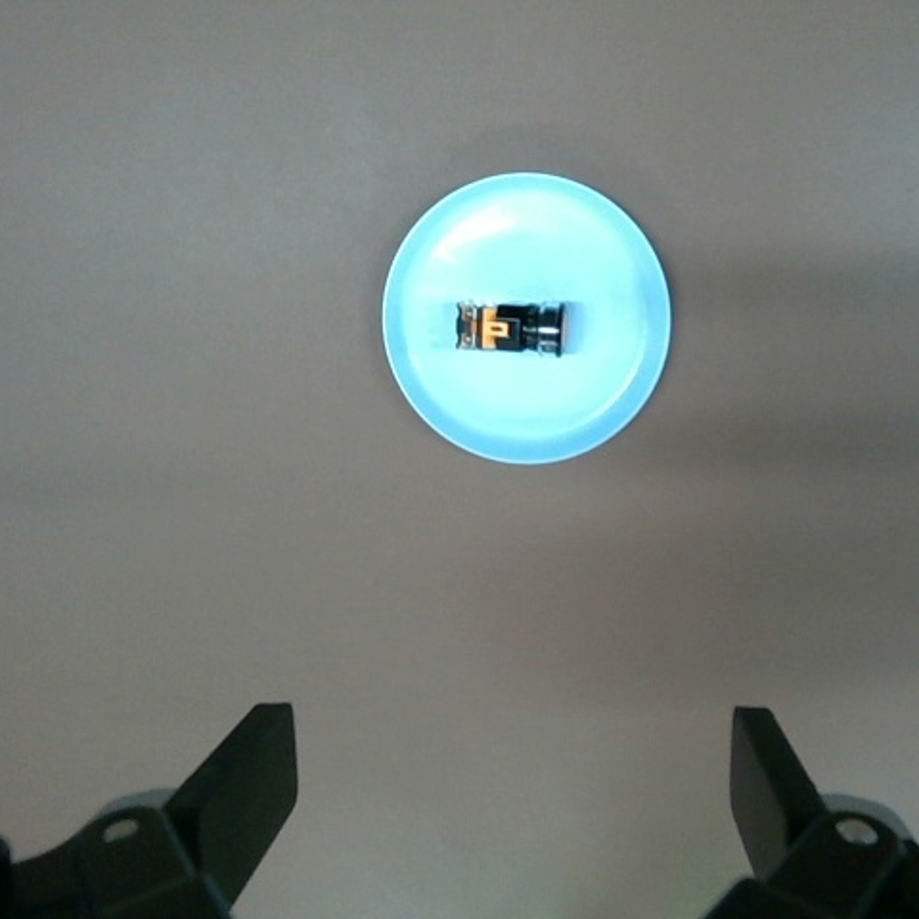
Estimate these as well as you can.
(1) How far off is the light blue plate at pixel column 521, row 238 from the hand's fingertips? In metres, please.
Solution: Approx. 0.375 m
